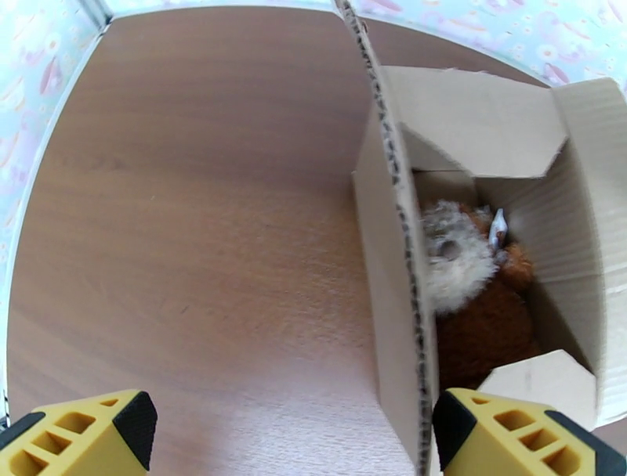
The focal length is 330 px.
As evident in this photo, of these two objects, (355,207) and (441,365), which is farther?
(355,207)

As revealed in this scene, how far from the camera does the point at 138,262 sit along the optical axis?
0.304m

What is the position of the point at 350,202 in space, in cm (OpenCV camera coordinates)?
(5.1, -4.2, 31.0)

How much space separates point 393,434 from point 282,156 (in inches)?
11.63

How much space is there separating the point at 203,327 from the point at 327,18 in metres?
0.401

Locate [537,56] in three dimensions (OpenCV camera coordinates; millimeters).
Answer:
(380, -300, 334)

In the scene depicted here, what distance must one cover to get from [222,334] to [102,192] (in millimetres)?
207

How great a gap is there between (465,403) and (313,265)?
0.230 m

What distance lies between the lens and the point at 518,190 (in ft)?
0.734

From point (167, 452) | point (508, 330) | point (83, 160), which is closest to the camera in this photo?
point (508, 330)

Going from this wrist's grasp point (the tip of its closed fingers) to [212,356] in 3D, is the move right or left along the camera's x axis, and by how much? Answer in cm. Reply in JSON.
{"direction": "left", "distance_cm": 8.0}

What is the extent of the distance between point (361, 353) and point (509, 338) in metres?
0.136

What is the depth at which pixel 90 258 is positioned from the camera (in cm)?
30.5

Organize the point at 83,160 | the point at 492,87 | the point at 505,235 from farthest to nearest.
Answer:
the point at 83,160 > the point at 505,235 > the point at 492,87

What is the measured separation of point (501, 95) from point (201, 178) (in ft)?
0.901

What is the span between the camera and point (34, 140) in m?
0.362

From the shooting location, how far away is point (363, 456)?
0.268 metres

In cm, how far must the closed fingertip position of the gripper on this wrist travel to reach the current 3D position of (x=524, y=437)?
6.5

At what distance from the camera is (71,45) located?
0.362m

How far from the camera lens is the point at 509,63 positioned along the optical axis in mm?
344

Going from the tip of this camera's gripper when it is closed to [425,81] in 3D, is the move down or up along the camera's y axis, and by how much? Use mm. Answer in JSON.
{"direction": "up", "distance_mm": 135}

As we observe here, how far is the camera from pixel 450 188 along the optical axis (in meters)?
0.312

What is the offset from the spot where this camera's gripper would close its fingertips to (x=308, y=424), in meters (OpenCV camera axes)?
(0.008, 0.117, 0.185)

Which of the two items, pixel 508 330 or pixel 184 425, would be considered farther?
pixel 184 425

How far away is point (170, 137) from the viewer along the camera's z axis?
326 mm

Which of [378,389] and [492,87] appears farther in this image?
[378,389]

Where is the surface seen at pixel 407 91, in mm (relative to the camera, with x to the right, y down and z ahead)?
(56, -78, 147)
